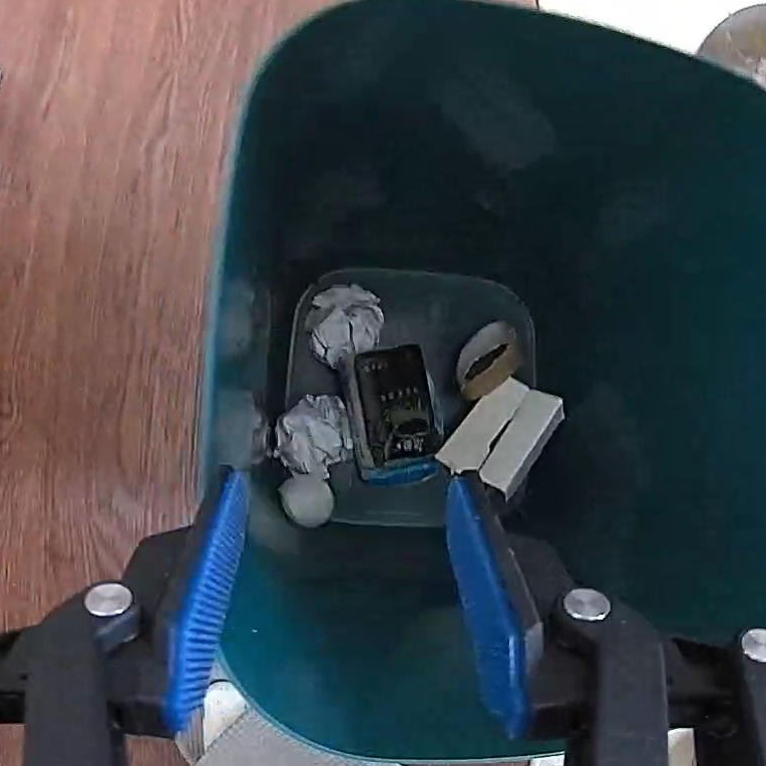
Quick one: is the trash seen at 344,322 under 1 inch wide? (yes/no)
No.
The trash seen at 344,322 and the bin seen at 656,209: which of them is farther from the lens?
The trash.
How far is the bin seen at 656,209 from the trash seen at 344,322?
8.1 inches.
